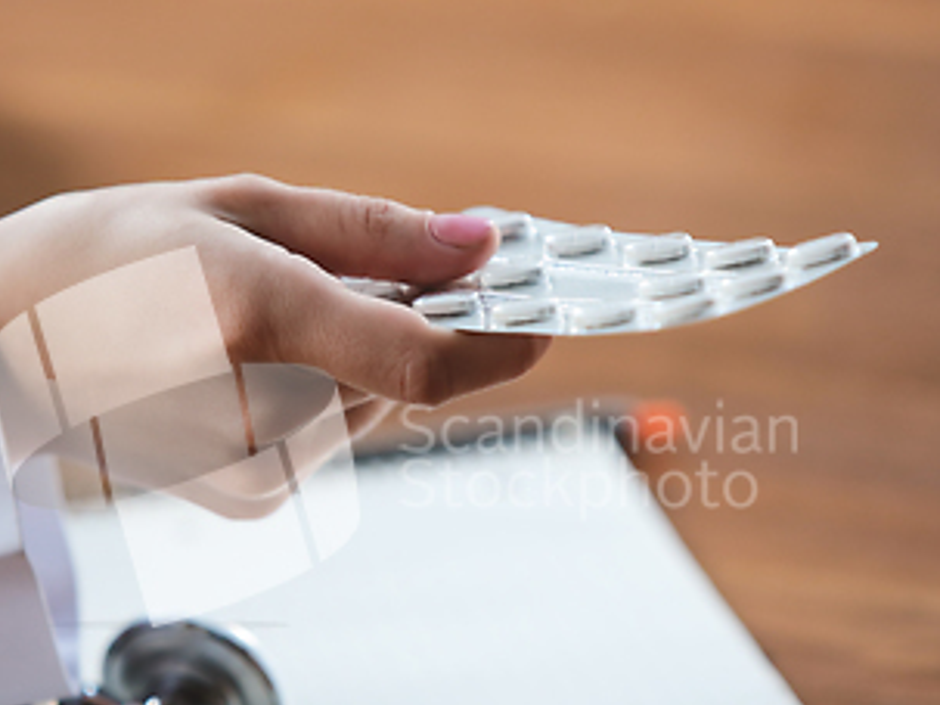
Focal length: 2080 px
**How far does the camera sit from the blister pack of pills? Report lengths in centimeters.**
Approximately 41.3 cm

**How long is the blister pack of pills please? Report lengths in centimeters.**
Approximately 10.2 cm

